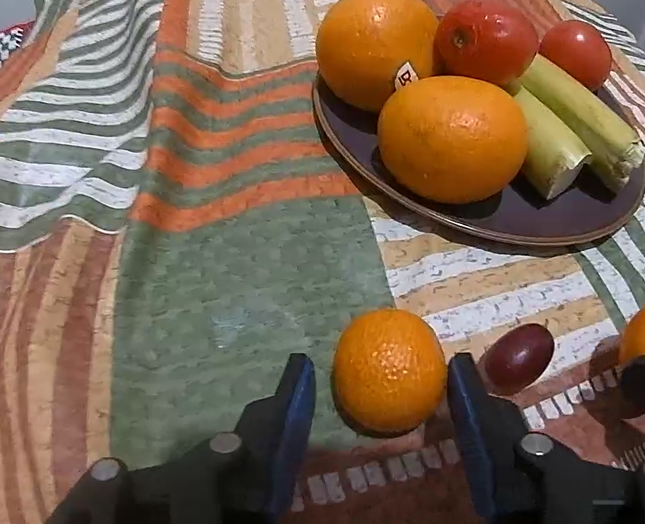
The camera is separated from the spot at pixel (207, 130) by 20.4 centimetres.
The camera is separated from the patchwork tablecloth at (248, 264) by 16.0 centimetres.
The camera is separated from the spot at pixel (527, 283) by 15.3 centimetres.
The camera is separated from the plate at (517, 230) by 15.9 centimetres.
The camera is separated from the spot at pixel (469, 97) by 14.7 centimetres.
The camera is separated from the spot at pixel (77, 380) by 11.8 centimetres.
